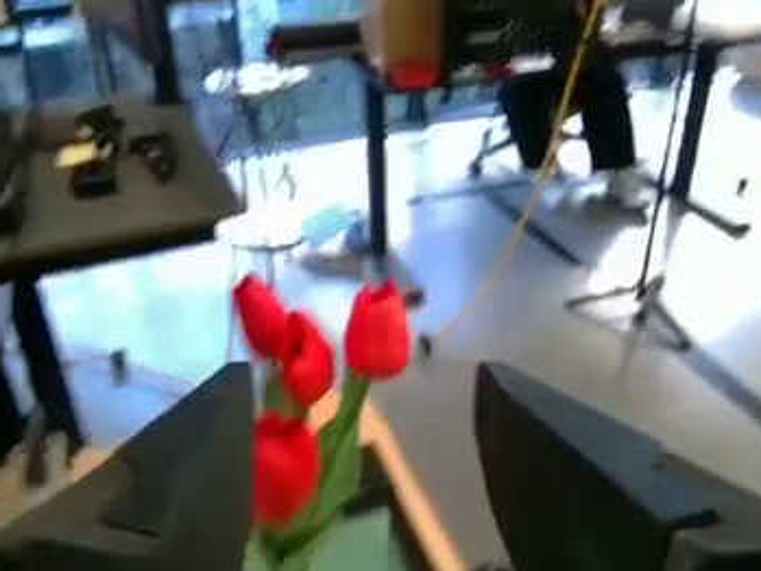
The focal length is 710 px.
How wide is the red tulip at 376,334 from the gripper's point of view? Measure in centimetres. Round it.
3 cm
How much length does the red tulip at 376,334 have? Measure in centimetres. Round it.
4 cm
the depth at the red tulip at 376,334? Measure in centimetres. Round it.
34 cm
